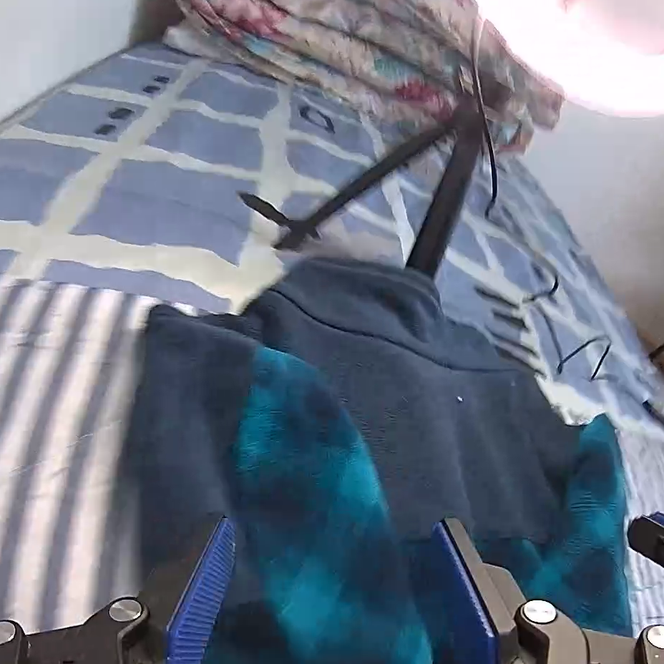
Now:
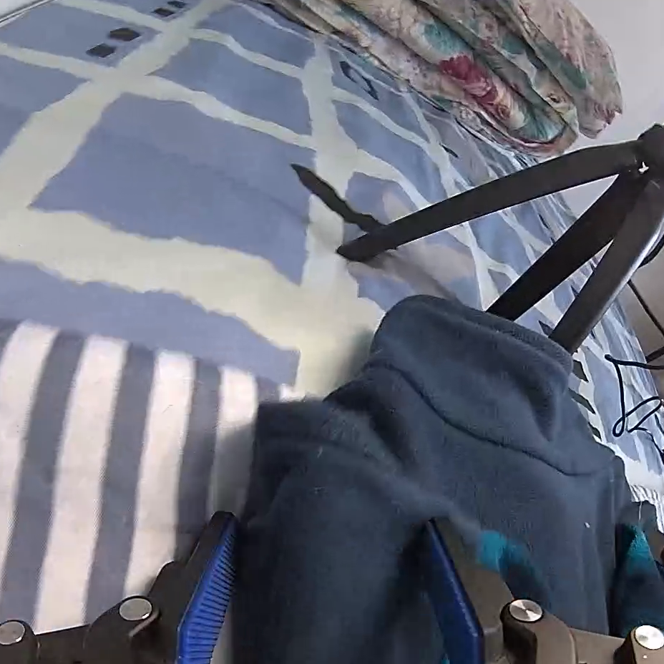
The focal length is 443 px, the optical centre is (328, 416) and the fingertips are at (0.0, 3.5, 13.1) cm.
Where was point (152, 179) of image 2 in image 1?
[141, 213]
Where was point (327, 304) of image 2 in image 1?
[255, 274]
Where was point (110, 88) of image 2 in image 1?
[113, 157]
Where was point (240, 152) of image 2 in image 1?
[201, 190]
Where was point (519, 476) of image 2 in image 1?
[387, 361]
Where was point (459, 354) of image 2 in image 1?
[333, 285]
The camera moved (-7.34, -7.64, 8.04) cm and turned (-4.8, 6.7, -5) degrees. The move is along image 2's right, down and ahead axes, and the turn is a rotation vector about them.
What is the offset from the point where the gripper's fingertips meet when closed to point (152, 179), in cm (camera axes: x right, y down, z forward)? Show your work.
Same point in image 1: (141, 213)
Lens distortion: too large to triangulate
Estimated depth ≈ 16.4 cm
Right of the camera ≈ -7.8 cm
Down from the camera ≈ -10.5 cm
Offset = (right, down, depth) − fingertips = (-7.8, -10.5, 16.4) − (0.0, 3.5, 13.1) = (-7.8, -14.0, 3.3) cm
If I closed now, would that point be between the fingertips? no
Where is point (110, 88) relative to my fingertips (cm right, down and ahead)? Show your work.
Same point in image 1: (113, 157)
Lens distortion: too large to triangulate
Estimated depth ≈ 17.5 cm
Right of the camera ≈ -12.3 cm
Down from the camera ≈ -18.5 cm
Offset = (right, down, depth) − fingertips = (-12.3, -18.5, 17.5) − (0.0, 3.5, 13.1) = (-12.3, -22.0, 4.4) cm
If I closed now, would that point be between the fingertips? no
